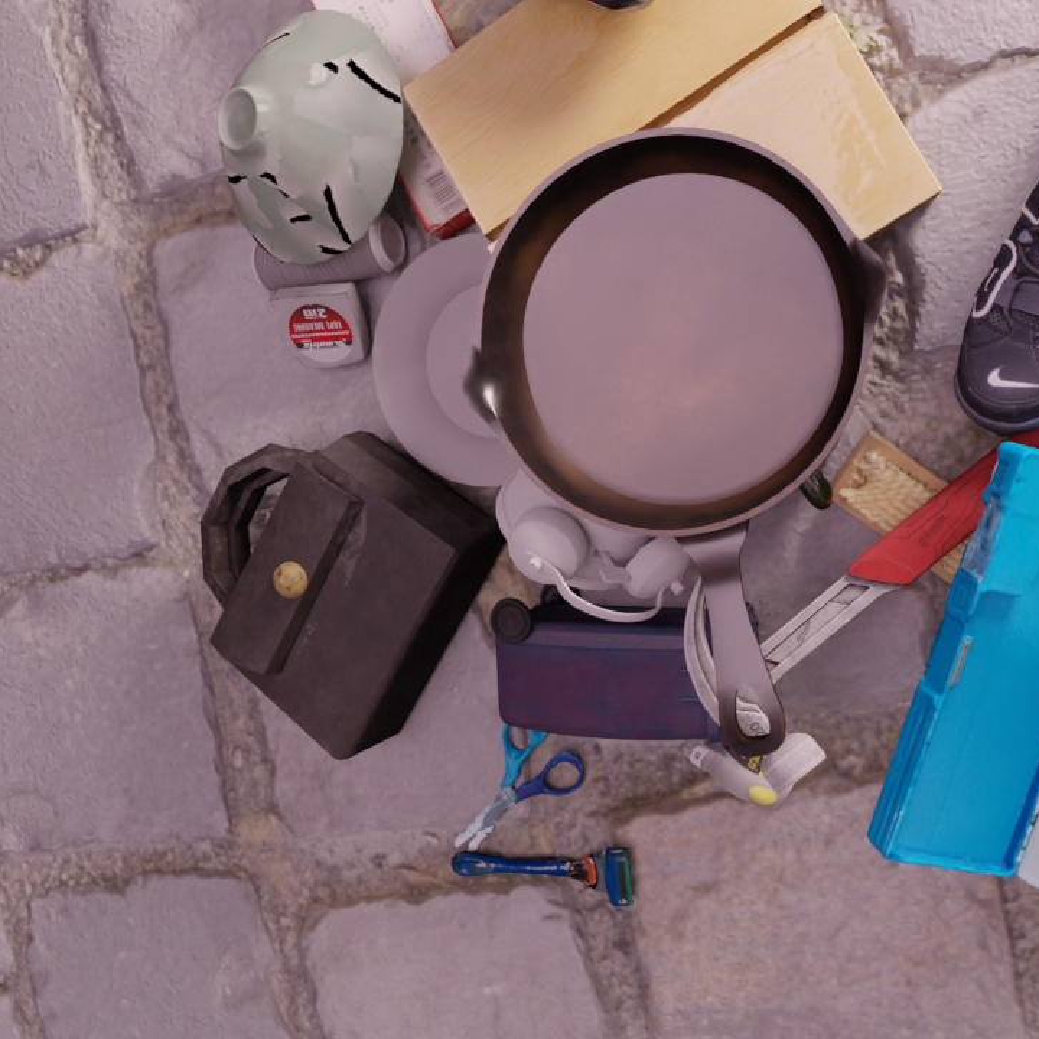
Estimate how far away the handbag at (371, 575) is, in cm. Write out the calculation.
Opposite edges: (406, 454), (267, 698)
Actual size ≈ 19.9 cm
Apparent size = √((406 - 267)² + (698 - 454)²) = 281 px
Focal length ≈ 1320 px
Depth = focal length × actual size / apparent size = 1320 × 19.9 / 281 = 93.5 cm
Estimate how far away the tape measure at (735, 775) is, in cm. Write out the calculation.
Opposite edges: (688, 752), (778, 803)
Actual size ≈ 6.6 cm
Apparent size = √((778 - 688)² + (803 - 752)²) = 103 px
Depth = focal length × actual size / apparent size = 1320 × 6.6 / 103 = 84.6 cm
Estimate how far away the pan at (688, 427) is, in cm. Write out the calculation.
Opposite edges: (771, 153), (683, 712)
Actual size ≈ 32.5 cm
Apparent size = √((771 - 683)² + (712 - 153)²) = 566 px
Depth = focal length × actual size / apparent size = 1320 × 32.5 / 566 = 75.8 cm
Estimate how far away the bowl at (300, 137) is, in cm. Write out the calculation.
Opposite edges: (310, 11), (310, 264)
Actual size ≈ 16.8 cm
Apparent size = 264 - 11 = 253 px
Depth = focal length × actual size / apparent size = 1320 × 16.8 / 253 = 87.7 cm
